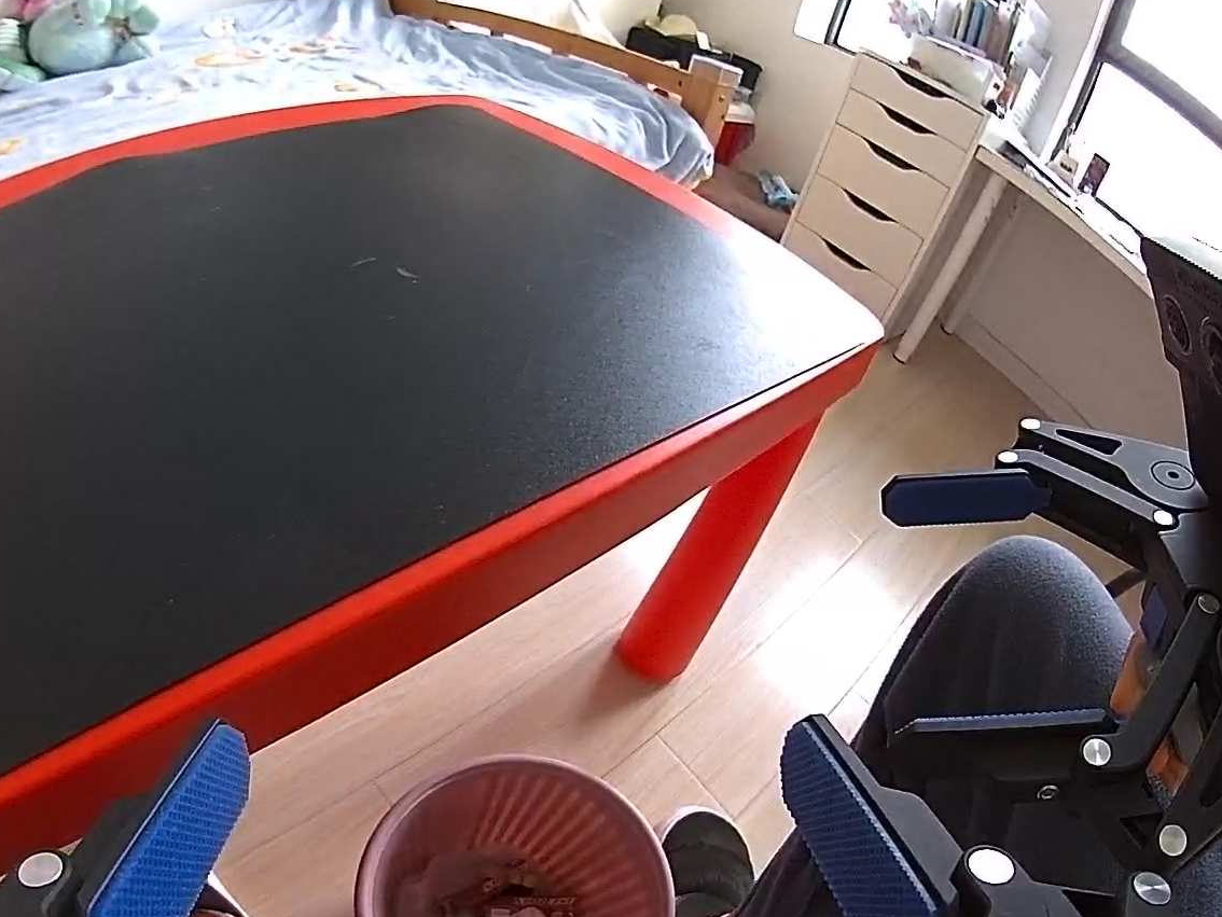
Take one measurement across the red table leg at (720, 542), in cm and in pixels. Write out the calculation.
Physical size ≈ 6.4 cm
Edge pixels: (689, 524), (748, 559)
Size in pixels = √((748 - 689)² + (559 - 524)²) = 69 px
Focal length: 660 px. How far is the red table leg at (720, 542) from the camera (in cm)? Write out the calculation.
Depth = focal length · physical size / size in pixels = 660 · 6.4 / 69 = 61.2 cm
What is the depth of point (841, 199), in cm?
128.7
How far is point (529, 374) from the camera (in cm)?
27.8
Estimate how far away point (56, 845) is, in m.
0.15
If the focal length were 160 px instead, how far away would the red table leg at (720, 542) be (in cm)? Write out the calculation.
Depth = focal length · physical size / size in pixels = 160 · 6.4 / 69 = 14.8 cm
